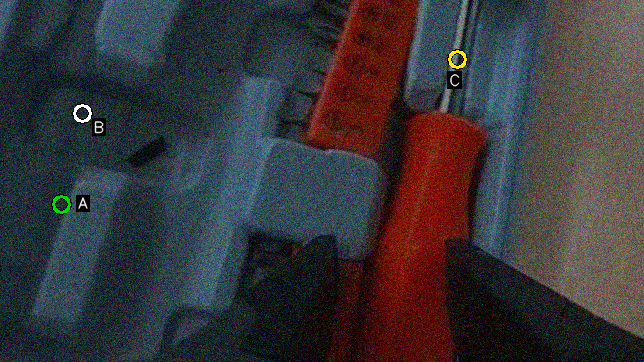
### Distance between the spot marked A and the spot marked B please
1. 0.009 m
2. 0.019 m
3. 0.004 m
2

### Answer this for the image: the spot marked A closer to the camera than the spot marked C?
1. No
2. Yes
2

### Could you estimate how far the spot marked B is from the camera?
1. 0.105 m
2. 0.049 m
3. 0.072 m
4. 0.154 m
1

